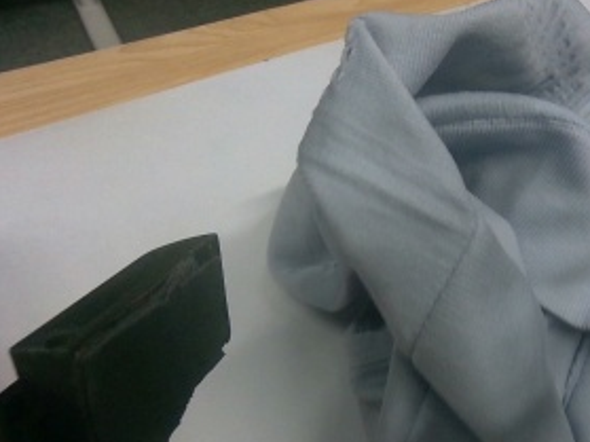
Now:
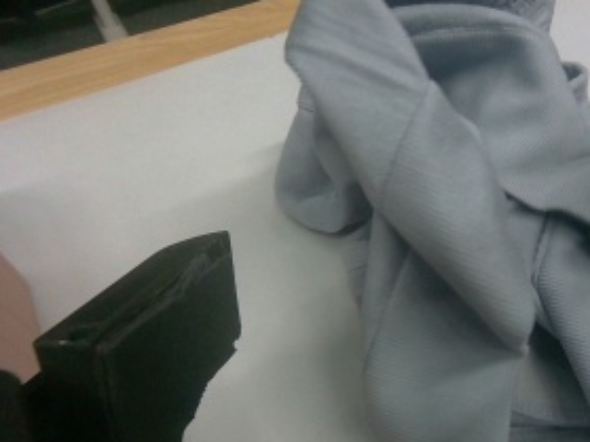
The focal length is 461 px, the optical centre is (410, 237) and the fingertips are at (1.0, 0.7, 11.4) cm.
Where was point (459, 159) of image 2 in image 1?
[506, 307]
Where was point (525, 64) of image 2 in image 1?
[571, 163]
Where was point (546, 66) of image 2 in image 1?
out of view
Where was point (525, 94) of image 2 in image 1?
[568, 195]
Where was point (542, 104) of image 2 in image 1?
[587, 211]
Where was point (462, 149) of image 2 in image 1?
[509, 293]
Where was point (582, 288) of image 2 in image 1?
out of view
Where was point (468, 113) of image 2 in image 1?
[499, 206]
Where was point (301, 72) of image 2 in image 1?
[319, 198]
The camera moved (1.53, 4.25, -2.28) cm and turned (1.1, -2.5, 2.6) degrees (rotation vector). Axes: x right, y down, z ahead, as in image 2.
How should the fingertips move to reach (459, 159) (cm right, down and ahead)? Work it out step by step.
Match in image 1: (506, 307)
Lens distortion: small
Without the rotation = (506, 307) rotated by (-1.1, 2.5, -2.6) degrees = (531, 312)
Parallax in y = 312 - 159 = 153 px
Pixels from centre = 312 - 237 = 75 px
Depth = (focal length × move down - pixels from centre × move ahead) / parallax = (461 × 4.25 - 75 × (-2.28)) / 153 = (1959.25 - (-171)) / 153 = 2130.25 / 153 = 13.9 cm
Right of the camera = (x - centre x) × depth / focal length = (459 - 410) × 13.9 / 461 = 1.5 cm
Down from the camera = (y - centre y) × depth / focal length = (159 - 237) × 13.9 / 461 = -2.4 cm
From the fingertips = (right, down, depth) - fingertips = (1.5, -2.4, 13.9) - (1.0, 0.7, 11.4) = (0.5, -3.1, 2.5) cm
If I closed now, would that point be between the fingertips? no
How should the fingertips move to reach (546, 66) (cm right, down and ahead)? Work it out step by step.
Match in image 1: out of view, so can't triangulate
Depth by eye ≈ 17.0 cm
Right of the camera = (x - centre x) × depth / focal length = (546 - 410) × 17.0 / 461 = 5.0 cm
Down from the camera = (y - centre y) × depth / focal length = (66 - 237) × 17.0 / 461 = -6.3 cm
From the fingertips = (right, down, depth) - fingertips = (5.0, -6.3, 17.0) - (1.0, 0.7, 11.4) = (4.0, -7.0, 5.6) cm
If I closed now, would that point be between the fingertips? no
